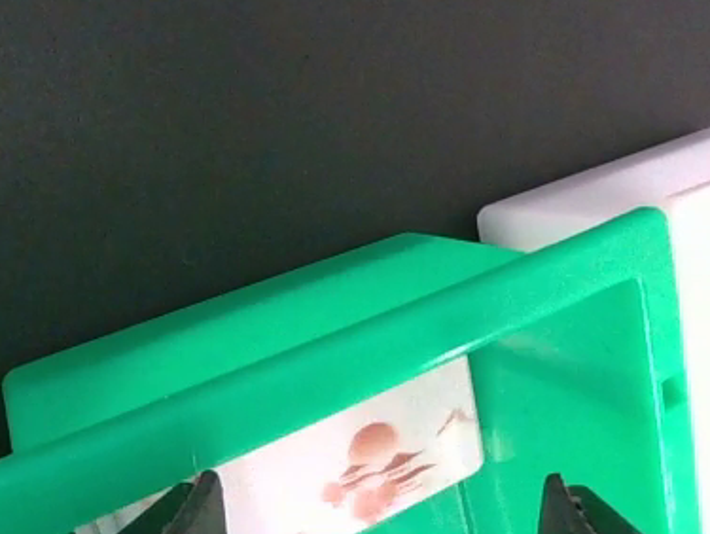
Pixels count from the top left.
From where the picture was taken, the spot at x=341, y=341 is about 4.1 inches away.
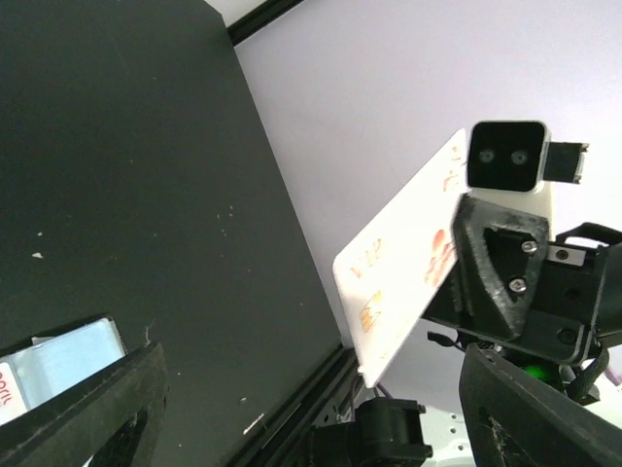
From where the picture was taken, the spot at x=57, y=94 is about 13.8 inches away.
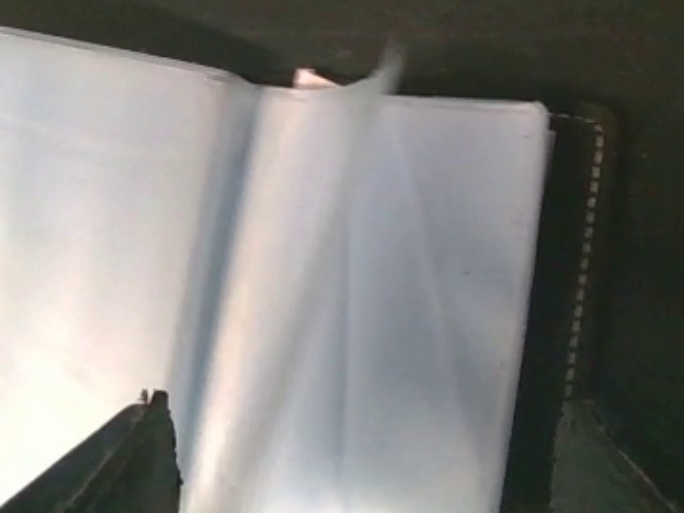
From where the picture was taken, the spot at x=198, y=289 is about 6.3 inches away.
